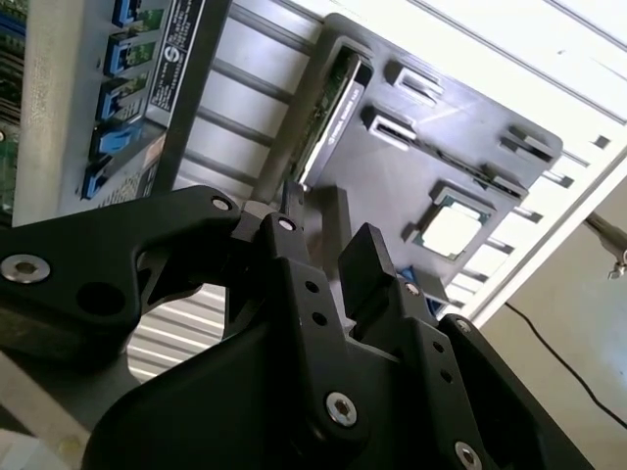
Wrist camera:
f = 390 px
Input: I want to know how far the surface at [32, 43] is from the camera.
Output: I'd say 12.9 cm.
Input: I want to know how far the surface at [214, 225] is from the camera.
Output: I'd say 9.9 cm.
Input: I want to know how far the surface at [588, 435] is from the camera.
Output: I'd say 206.9 cm.
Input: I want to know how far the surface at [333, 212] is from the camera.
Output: I'd say 30.9 cm.
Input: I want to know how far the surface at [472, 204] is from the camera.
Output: I'd say 33.2 cm.
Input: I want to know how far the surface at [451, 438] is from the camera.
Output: I'd say 6.7 cm.
